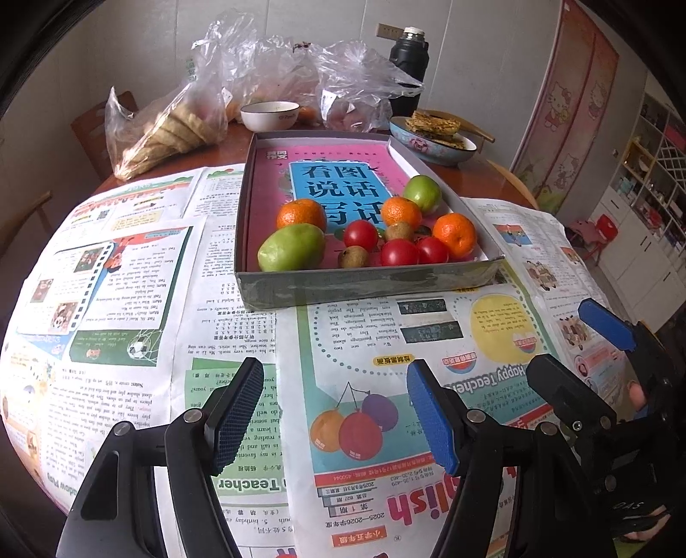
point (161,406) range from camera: 0.131 m
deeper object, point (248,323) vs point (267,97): point (267,97)
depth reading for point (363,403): 0.153 m
